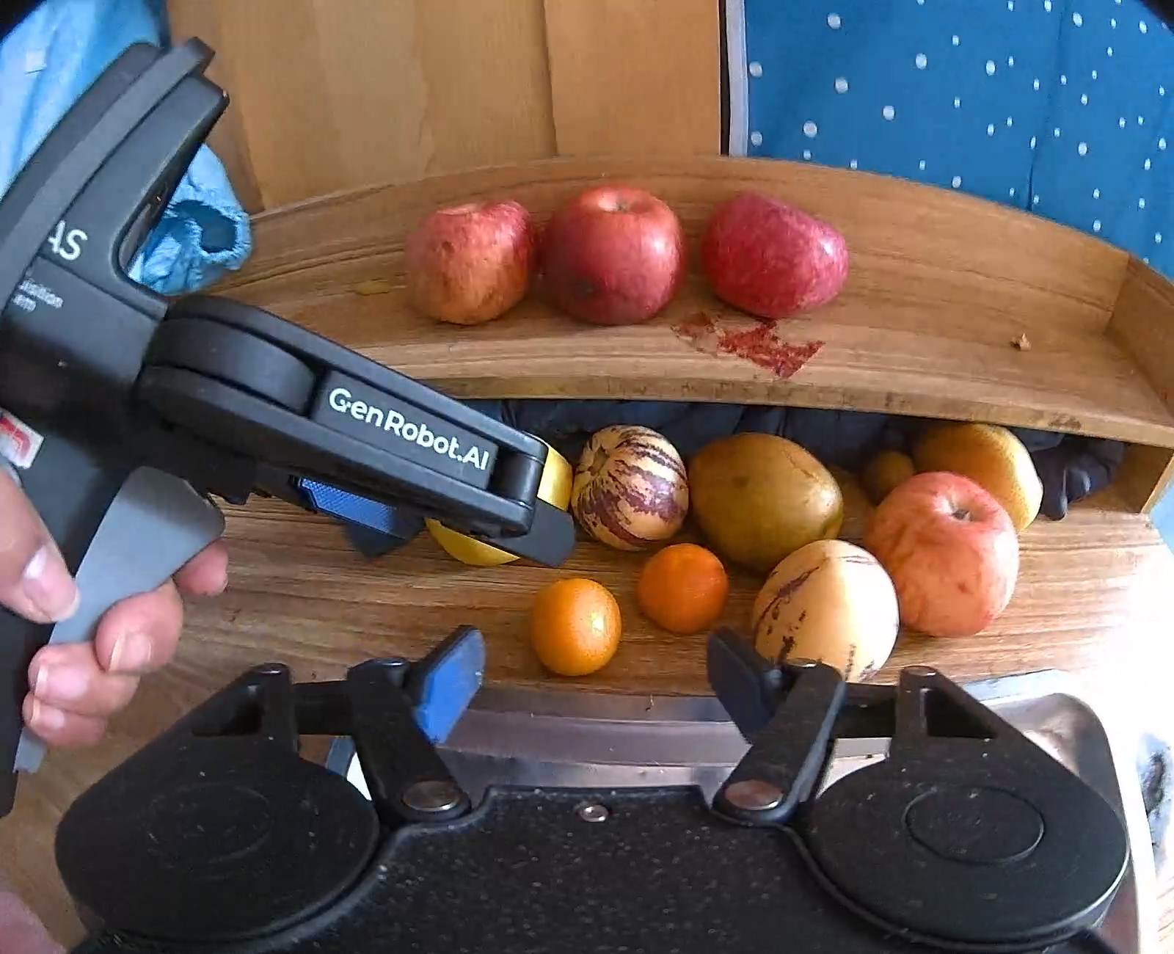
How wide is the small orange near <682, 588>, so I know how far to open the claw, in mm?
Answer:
34 mm
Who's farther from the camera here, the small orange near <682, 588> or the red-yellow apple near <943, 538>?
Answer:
the small orange
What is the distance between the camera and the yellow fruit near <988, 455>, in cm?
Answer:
18.6 cm
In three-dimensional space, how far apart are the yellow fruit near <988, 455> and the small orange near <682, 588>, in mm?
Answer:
145 mm
